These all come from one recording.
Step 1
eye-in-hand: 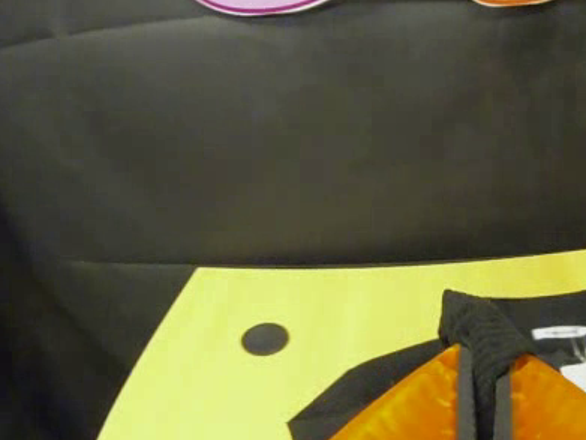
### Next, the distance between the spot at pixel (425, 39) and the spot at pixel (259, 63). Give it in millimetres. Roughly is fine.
191 millimetres.

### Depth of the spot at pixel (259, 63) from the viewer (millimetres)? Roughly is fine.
521 millimetres.

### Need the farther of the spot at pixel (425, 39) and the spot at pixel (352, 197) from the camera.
The spot at pixel (352, 197).

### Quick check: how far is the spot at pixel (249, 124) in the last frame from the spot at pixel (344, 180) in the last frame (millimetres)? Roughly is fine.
135 millimetres.

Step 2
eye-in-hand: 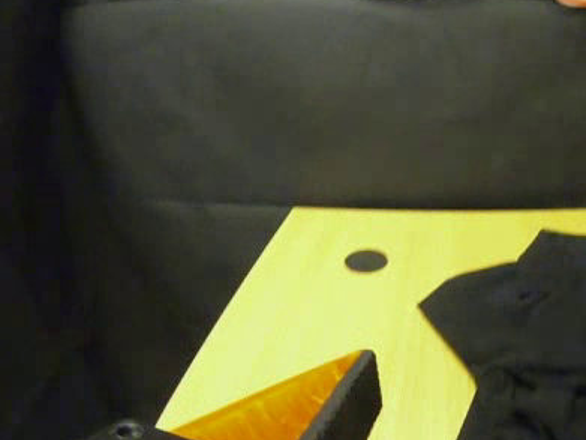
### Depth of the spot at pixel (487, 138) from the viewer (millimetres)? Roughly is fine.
621 millimetres.

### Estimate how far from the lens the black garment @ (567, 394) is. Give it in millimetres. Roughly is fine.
267 millimetres.

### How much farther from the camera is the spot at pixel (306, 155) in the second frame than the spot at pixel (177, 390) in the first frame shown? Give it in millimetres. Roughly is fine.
289 millimetres.

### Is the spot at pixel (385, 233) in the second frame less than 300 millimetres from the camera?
No.

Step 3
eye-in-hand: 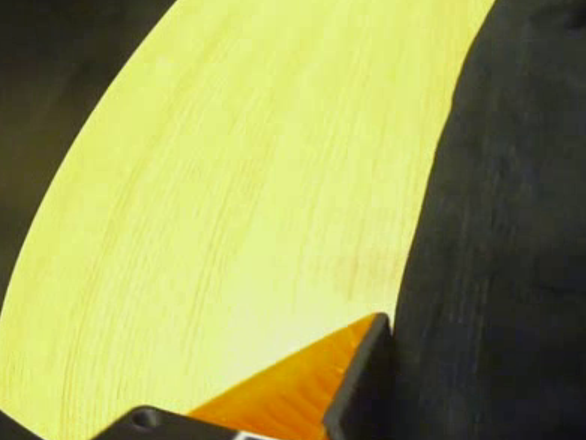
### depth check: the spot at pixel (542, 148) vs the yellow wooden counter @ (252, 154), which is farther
The yellow wooden counter @ (252, 154).

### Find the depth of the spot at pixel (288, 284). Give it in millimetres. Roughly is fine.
170 millimetres.

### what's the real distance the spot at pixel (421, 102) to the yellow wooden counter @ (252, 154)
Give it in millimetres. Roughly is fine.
78 millimetres.

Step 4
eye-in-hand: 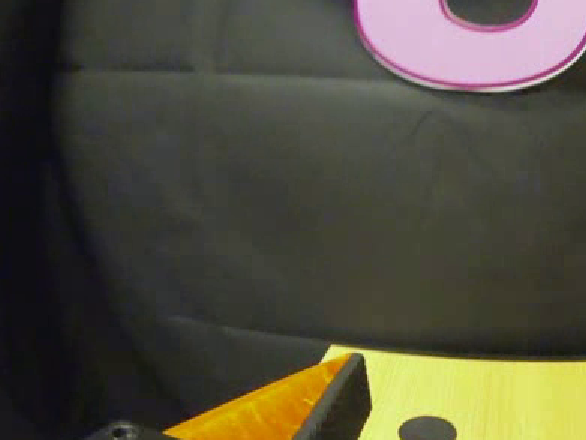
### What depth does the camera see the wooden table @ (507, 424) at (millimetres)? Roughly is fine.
356 millimetres.

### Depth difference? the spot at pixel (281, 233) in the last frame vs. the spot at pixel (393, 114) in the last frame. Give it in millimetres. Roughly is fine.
83 millimetres.

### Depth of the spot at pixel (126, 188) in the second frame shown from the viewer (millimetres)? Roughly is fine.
823 millimetres.

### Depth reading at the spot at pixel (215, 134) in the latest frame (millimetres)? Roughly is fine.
556 millimetres.

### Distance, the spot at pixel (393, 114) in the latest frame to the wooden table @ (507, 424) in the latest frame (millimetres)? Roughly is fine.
359 millimetres.

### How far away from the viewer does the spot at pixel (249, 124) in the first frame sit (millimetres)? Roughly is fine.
556 millimetres.

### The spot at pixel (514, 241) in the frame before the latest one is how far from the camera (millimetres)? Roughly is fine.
144 millimetres.

